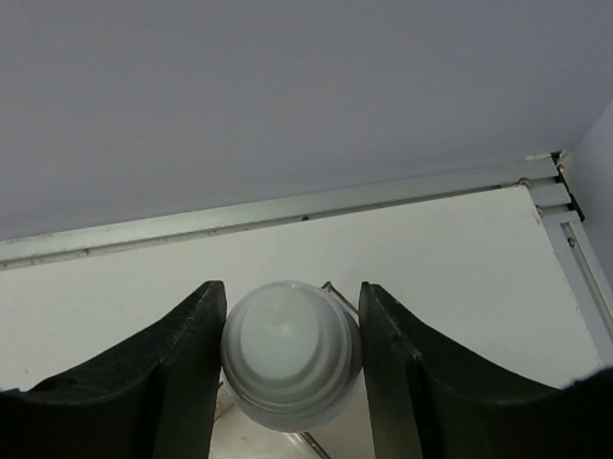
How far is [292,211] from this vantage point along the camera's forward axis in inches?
17.54

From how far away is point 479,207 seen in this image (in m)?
0.431

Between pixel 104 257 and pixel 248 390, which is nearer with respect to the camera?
pixel 248 390

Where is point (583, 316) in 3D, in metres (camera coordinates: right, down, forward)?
(0.224, 0.071, 0.399)

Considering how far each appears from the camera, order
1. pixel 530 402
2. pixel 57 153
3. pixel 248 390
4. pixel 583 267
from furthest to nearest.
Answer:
1. pixel 583 267
2. pixel 57 153
3. pixel 248 390
4. pixel 530 402

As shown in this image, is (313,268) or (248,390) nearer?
(248,390)

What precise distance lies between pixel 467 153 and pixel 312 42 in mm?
211

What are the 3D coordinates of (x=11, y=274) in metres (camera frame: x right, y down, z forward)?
(-0.254, 0.039, 0.411)

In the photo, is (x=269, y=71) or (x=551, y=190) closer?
(x=269, y=71)

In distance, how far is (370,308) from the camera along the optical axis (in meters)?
0.126

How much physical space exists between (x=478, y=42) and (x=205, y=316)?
0.287 m

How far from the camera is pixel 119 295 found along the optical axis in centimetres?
40.1

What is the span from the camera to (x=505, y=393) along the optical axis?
6.5 cm

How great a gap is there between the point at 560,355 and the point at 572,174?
0.595 ft

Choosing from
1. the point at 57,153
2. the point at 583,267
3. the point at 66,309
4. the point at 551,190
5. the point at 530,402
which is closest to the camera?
the point at 530,402

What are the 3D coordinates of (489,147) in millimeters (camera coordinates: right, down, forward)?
(164, -74, 443)

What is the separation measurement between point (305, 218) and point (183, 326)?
34.0 centimetres

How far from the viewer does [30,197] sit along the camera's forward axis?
394mm

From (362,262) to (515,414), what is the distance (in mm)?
367

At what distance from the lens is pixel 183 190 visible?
422mm

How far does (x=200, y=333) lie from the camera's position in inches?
4.30

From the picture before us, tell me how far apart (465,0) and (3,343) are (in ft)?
1.374

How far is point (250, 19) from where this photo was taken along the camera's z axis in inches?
10.80
